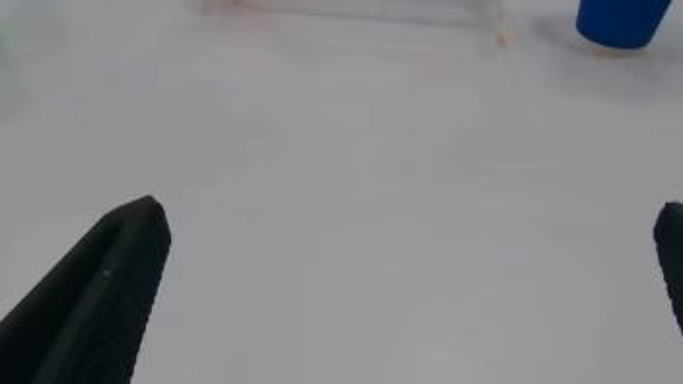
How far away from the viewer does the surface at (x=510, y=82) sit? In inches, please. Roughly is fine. About 18in
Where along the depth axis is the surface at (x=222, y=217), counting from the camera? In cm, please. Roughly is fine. About 33cm
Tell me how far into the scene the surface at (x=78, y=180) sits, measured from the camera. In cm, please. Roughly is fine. About 35cm
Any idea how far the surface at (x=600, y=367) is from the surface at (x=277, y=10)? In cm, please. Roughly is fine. About 37cm
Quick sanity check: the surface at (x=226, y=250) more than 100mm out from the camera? Yes
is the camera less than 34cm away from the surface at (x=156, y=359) Yes
